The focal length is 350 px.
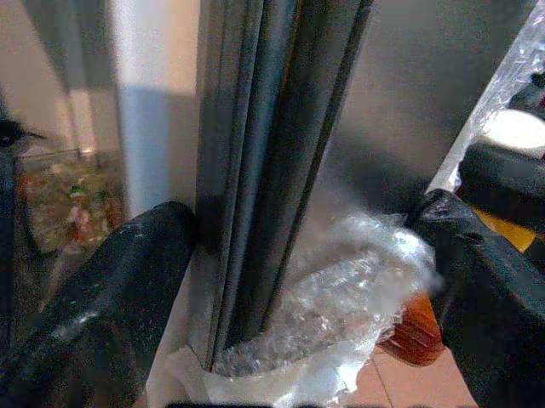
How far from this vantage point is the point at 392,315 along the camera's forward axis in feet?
0.317

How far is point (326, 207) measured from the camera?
0.255 ft

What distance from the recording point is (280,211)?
0.076 m

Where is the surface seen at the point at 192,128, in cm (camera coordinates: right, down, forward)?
(-2.1, -1.8, 8.5)

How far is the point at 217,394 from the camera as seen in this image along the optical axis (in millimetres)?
106

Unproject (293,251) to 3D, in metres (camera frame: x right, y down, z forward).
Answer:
(0.004, 0.011, 0.081)

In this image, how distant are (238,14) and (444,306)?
76 millimetres

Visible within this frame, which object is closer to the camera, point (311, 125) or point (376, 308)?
point (311, 125)

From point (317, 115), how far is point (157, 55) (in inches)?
1.48

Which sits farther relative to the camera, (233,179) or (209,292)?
(209,292)

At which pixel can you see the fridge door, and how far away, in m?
[273,169], 0.074 m

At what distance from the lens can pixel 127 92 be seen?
0.251ft

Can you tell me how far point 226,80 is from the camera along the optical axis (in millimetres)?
70

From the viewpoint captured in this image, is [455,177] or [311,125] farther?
[455,177]

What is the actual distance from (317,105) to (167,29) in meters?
0.036

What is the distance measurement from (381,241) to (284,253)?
27 mm

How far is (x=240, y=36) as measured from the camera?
0.062m

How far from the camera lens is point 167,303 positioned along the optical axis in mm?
82
